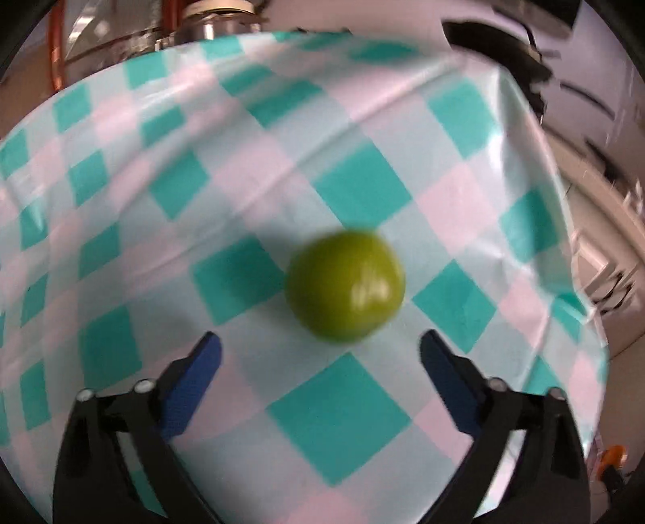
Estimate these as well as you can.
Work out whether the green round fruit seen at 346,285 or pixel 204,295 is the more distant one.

pixel 204,295

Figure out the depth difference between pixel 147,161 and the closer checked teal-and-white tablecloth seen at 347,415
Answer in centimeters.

roughly 8.4cm

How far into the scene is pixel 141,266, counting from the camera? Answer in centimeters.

roughly 16.0cm

